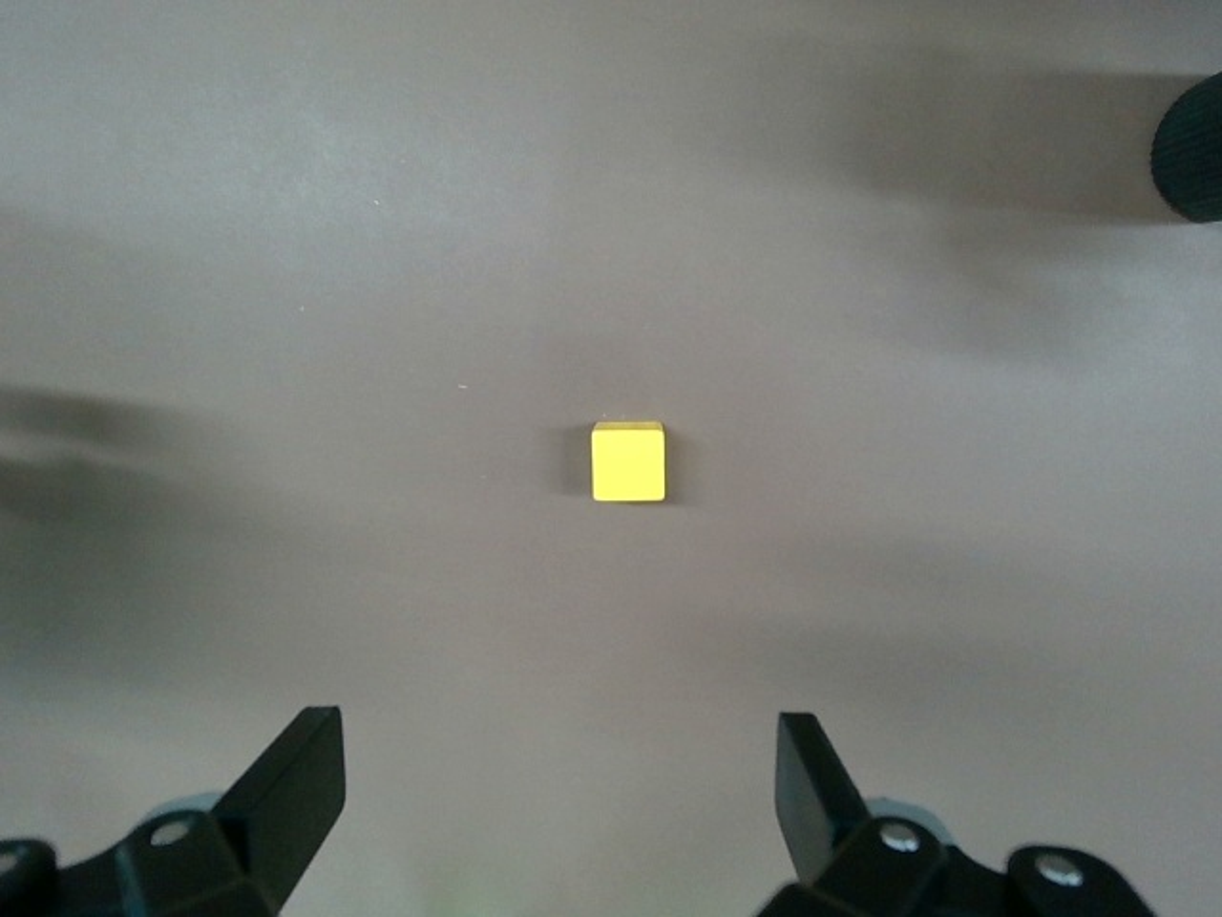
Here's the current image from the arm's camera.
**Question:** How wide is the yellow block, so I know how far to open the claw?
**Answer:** ~4.9 centimetres

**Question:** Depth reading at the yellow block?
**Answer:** ~51.0 centimetres

